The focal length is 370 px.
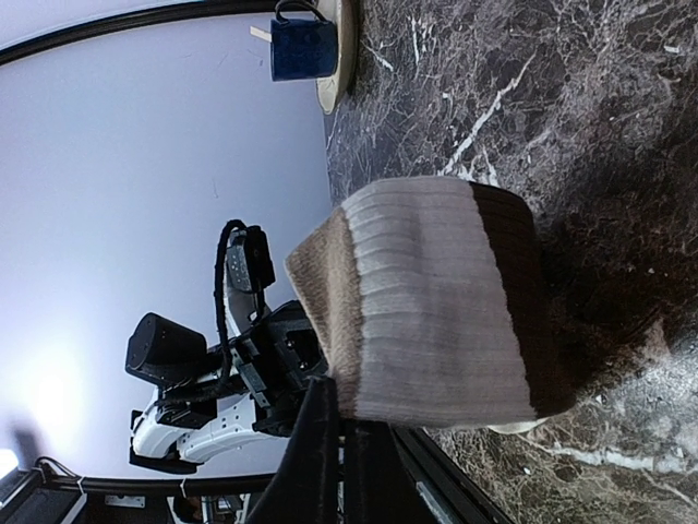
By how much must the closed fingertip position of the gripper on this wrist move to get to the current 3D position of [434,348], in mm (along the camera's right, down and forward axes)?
(20, -11, -1)

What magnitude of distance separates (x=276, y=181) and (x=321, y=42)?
311 mm

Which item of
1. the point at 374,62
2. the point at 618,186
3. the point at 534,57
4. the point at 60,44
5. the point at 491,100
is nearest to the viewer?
the point at 618,186

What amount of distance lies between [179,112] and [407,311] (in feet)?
2.41

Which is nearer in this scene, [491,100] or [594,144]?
[594,144]

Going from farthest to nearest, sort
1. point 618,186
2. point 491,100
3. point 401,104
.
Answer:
point 401,104
point 491,100
point 618,186

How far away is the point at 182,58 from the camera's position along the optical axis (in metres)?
0.66

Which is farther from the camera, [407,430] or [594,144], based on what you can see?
[407,430]

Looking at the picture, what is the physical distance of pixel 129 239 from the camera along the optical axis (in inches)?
25.28

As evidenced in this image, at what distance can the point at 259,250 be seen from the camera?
1.029 ft

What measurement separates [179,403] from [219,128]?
52.5 cm

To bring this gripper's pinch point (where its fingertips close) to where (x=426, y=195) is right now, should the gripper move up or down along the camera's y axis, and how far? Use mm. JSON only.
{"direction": "up", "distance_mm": 47}

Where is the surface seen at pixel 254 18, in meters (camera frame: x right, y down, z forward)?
(-0.184, -0.538, 0.687)

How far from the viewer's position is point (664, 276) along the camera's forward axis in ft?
0.28

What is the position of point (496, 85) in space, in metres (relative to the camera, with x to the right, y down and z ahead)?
(0.079, -0.089, 0.162)

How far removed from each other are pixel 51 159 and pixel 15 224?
0.528 ft

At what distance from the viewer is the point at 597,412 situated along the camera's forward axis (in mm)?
115

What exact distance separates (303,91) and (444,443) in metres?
0.67

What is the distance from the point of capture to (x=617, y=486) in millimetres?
98

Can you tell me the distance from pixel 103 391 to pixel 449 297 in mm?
785

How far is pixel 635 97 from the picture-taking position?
3.42 inches

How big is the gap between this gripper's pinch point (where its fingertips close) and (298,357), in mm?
223

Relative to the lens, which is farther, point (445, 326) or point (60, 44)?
point (60, 44)

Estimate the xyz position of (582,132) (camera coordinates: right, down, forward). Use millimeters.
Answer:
(92, -49, 114)

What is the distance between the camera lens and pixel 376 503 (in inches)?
1.68

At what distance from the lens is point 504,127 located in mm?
163

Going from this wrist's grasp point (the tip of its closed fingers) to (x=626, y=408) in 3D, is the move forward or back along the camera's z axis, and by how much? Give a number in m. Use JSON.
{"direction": "forward", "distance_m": 0.020}
